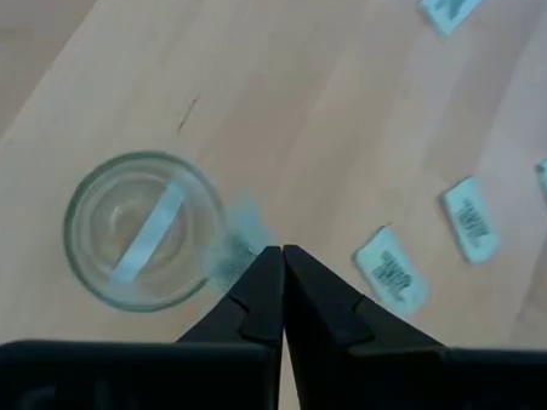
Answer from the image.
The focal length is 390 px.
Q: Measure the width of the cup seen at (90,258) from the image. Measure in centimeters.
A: About 8.7 centimeters, judging by the image.
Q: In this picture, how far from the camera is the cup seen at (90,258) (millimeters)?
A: It's 208 millimeters away.
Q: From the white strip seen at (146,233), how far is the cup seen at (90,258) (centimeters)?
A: Approximately 3.2 centimeters.
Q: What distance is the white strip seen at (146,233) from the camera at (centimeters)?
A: Around 21.6 centimeters.
